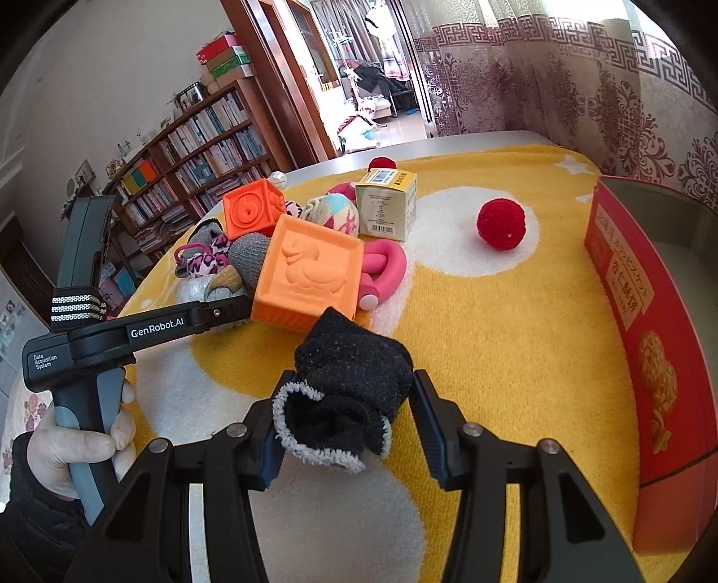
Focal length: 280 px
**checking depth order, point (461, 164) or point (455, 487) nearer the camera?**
point (455, 487)

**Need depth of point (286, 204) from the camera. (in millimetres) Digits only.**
295

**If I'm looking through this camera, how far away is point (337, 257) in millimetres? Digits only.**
158

